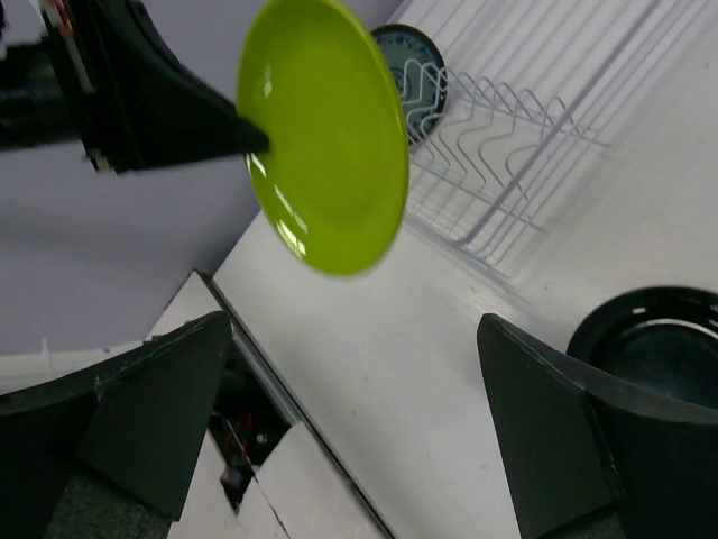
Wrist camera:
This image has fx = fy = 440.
Prompt: Which one is deeper in the image, the dark blue plate at pixel <410, 73> or the green plate at pixel <325, 135>? Return JSON.
Response: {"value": "dark blue plate"}

Prompt: Distance, the spot at pixel <414, 134> to the rack at pixel <505, 101>, in meters? Return JSON.
Response: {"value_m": 0.124}

Prompt: What's the distance from my viewpoint to the spot at pixel <276, 162>, in meters? Return JSON.
Response: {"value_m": 0.291}

Prompt: I need the depth offset of the rack at pixel <505, 101> relative to the spot at pixel <663, 390>, please. Answer in meters. Return JSON.
Response: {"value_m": 0.195}

